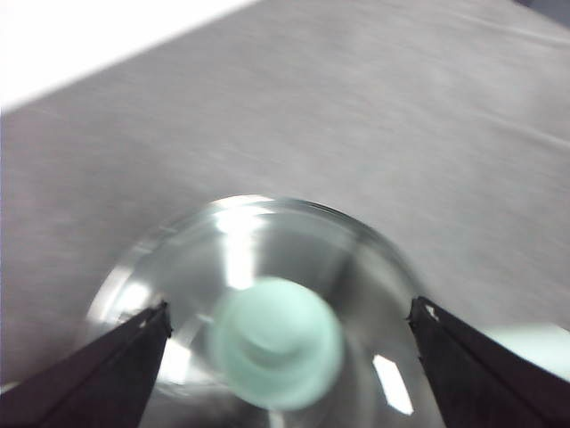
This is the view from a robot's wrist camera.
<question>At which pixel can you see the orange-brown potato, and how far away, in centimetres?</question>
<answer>I can't find the orange-brown potato in this picture.</answer>
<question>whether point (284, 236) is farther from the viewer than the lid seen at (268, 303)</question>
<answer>Yes</answer>
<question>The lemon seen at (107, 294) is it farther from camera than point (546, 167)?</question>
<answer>This image doesn't seem to have a lemon in it.</answer>
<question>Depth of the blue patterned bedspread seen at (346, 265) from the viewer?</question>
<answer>There isn't a blue patterned bedspread in this view.</answer>
